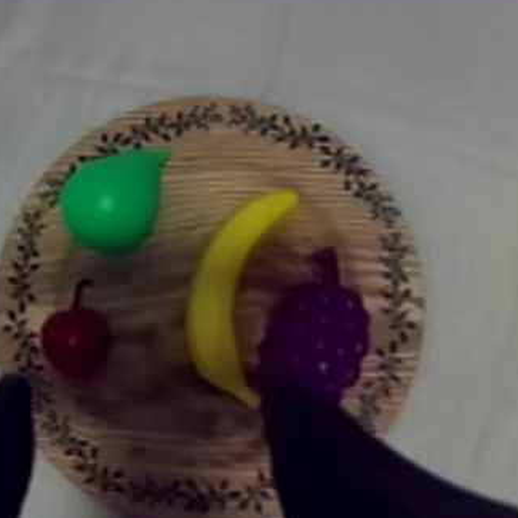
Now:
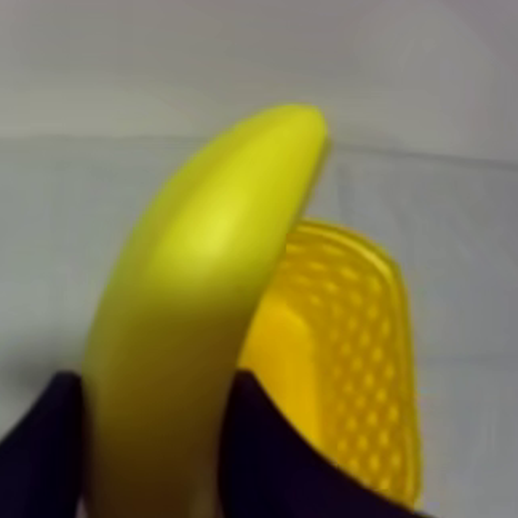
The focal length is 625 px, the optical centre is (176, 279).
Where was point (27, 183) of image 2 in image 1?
[510, 8]
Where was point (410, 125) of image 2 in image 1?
out of view
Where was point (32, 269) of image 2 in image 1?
[517, 81]
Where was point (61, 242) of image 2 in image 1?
out of view
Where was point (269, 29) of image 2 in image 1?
out of view
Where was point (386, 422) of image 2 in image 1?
out of view
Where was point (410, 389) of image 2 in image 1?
out of view
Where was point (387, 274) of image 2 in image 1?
out of view
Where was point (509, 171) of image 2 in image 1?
out of view
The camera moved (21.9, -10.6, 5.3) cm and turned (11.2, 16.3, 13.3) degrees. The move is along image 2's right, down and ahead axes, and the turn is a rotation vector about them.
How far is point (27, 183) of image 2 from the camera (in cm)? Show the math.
In image 1: (510, 8)
Lens distortion: too large to triangulate
Estimated depth ≈ 49.5 cm
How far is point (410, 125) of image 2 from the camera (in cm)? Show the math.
In image 1: out of view, so can't triangulate
Estimated depth ≈ 52.0 cm
